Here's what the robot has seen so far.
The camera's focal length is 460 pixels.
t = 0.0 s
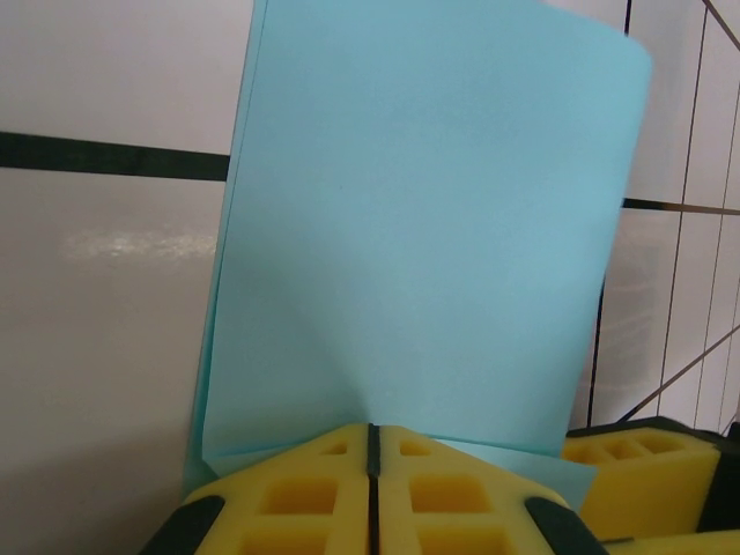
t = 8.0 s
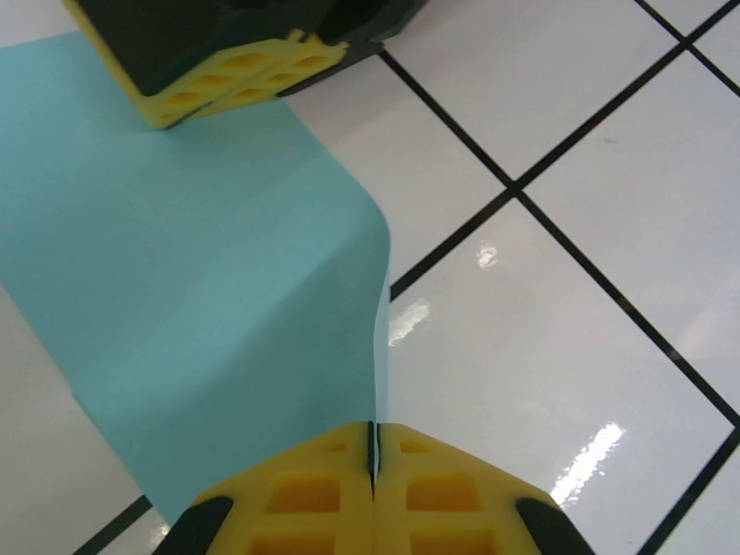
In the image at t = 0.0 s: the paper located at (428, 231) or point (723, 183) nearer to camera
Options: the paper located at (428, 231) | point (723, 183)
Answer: the paper located at (428, 231)
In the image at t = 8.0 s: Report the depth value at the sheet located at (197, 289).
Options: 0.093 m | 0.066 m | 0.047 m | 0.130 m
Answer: 0.130 m
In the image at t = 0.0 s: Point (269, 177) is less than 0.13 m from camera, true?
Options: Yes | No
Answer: Yes
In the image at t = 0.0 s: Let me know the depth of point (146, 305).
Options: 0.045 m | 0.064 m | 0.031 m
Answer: 0.064 m
